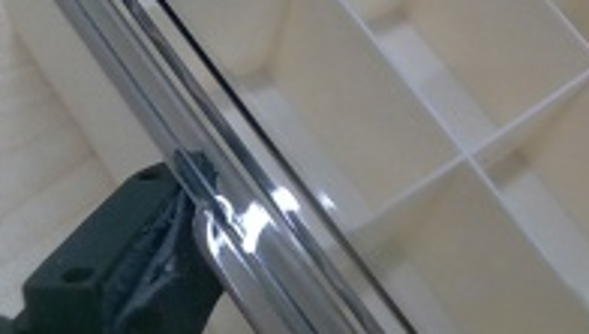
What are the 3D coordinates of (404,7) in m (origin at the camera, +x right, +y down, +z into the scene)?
(0.037, -0.053, 0.214)

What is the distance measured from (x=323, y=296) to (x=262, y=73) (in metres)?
0.13

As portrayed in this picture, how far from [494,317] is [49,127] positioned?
121mm

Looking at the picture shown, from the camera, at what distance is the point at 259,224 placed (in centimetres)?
7.6

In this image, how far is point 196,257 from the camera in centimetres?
8.6

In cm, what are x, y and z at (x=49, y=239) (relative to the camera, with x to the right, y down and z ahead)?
(-5.7, 1.7, 16.2)

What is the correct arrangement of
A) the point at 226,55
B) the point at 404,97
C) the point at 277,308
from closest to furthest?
the point at 277,308 → the point at 404,97 → the point at 226,55

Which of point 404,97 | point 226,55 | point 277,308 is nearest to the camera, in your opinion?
point 277,308

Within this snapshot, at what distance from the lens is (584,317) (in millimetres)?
130

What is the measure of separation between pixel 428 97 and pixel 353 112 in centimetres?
5.0

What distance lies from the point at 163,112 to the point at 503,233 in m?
0.09

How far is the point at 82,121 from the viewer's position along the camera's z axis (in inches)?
6.61

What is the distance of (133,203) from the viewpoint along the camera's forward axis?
83 millimetres

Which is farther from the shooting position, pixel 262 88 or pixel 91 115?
pixel 262 88

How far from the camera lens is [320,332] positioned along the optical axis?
0.233 ft

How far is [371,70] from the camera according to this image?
152 mm

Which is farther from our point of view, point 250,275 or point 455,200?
point 455,200

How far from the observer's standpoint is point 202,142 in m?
0.08

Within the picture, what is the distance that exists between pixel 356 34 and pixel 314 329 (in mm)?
95

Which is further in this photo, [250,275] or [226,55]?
[226,55]

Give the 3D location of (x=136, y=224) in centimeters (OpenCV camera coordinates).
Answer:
(-1.8, 0.6, 7.7)

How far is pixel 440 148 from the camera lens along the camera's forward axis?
14.3cm

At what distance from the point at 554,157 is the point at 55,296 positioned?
0.16 m
